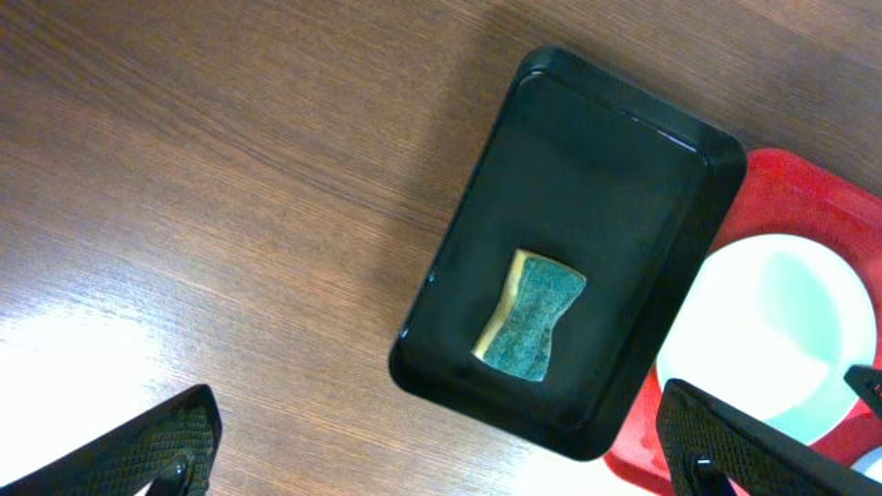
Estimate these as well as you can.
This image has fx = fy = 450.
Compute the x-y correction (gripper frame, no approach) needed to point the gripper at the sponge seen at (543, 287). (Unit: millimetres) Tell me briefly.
It's 78 mm to the right and 104 mm down.

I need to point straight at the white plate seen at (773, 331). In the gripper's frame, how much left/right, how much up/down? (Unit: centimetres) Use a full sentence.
It's 28.6 cm to the right and 15.9 cm down in the gripper's frame.

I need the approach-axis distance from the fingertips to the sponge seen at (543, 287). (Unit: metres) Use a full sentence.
The fingertips would come level with the sponge seen at (543, 287) after a forward move of 0.222 m.

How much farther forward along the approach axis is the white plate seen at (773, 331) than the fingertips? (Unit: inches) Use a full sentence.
Along the gripper's pointing direction, the white plate seen at (773, 331) lies ahead of the fingertips by 9.5 in.

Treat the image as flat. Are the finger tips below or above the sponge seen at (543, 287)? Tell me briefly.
In the image, the finger tips are below the sponge seen at (543, 287).

